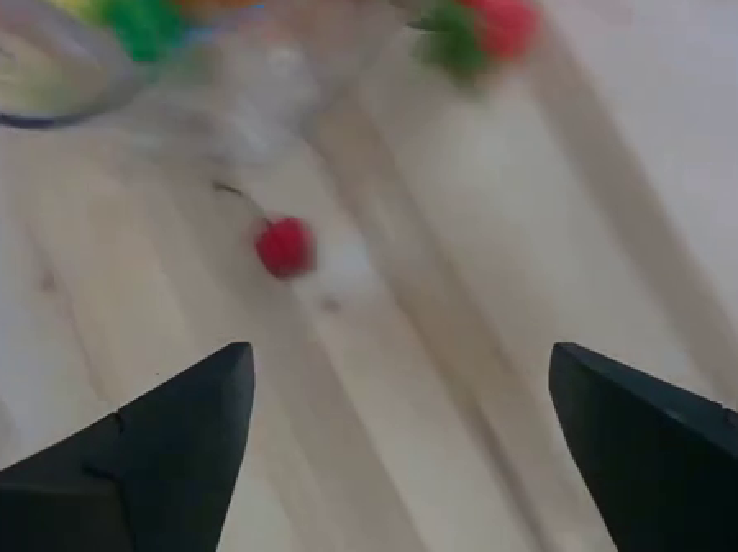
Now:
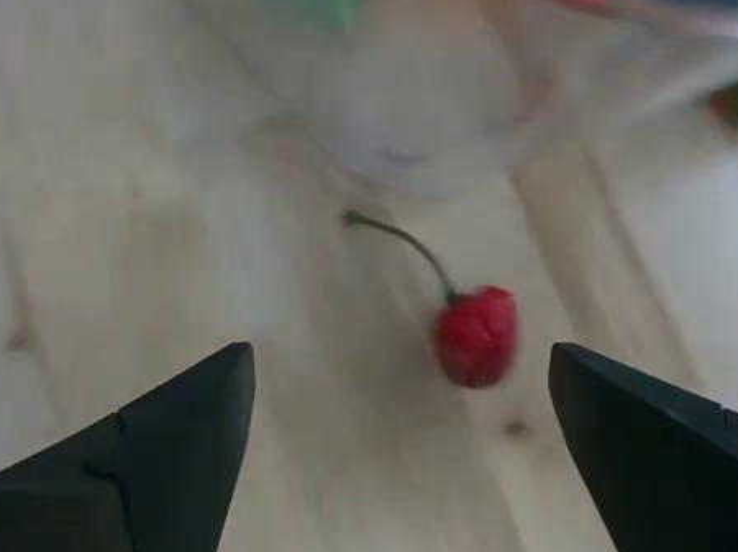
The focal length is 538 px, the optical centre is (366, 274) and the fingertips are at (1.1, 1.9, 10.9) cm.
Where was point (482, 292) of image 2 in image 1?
[284, 222]
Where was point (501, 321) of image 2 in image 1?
[299, 239]
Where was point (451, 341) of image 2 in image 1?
[267, 252]
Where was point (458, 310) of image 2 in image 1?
[270, 233]
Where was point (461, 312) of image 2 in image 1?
[272, 234]
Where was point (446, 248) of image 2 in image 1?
[275, 196]
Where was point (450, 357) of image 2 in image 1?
[270, 262]
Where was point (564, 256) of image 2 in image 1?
[356, 193]
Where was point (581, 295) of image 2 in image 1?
[368, 217]
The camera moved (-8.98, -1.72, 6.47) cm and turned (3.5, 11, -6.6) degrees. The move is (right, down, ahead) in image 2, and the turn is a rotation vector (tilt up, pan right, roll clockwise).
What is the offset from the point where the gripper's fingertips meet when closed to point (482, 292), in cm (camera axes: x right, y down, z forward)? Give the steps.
Same point in image 1: (284, 222)
Lens distortion: small
Without the rotation = (284, 222) rotated by (-3.5, -11, 6.6) degrees = (180, 238)
Parallax in x = 180 - 482 = -302 px
Pixels from centre = 180 - 366 = -186 px
Depth = (focal length * move right - pixels from centre * move ahead) / parallax = (538 * (-8.98) - (-186) * 6.47) / (-302) = (-4831.24 - (-1203.42)) / (-302) = -3627.82 / (-302) = 12.0 cm
Right of the camera = (x - centre x) * depth / focal length = (482 - 366) * 12.0 / 538 = 2.6 cm
Down from the camera = (y - centre y) * depth / focal length = (292 - 274) * 12.0 / 538 = 0.4 cm
From the fingertips = (right, down, depth) - fingertips = (2.6, 0.4, 12.0) - (1.1, 1.9, 10.9) = (1.5, -1.5, 1.1) cm
Between the fingers? no
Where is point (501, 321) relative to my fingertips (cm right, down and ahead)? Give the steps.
Same point in image 1: (299, 239)
Lens distortion: small
Without the rotation = (299, 239) rotated by (-3.5, -11, 6.6) degrees = (194, 257)
Parallax in x = 194 - 501 = -307 px
Pixels from centre = 194 - 366 = -172 px
Depth = (focal length * move right - pixels from centre * move ahead) / parallax = (538 * (-8.98) - (-172) * 6.47) / (-307) = (-4831.24 - (-1112.84)) / (-307) = -3718.4 / (-307) = 12.1 cm
Right of the camera = (x - centre x) * depth / focal length = (501 - 366) * 12.1 / 538 = 3.0 cm
Down from the camera = (y - centre y) * depth / focal length = (321 - 274) * 12.1 / 538 = 1.1 cm
From the fingertips = (right, down, depth) - fingertips = (3.0, 1.1, 12.1) - (1.1, 1.9, 10.9) = (1.9, -0.8, 1.2) cm
Between the fingers? maybe
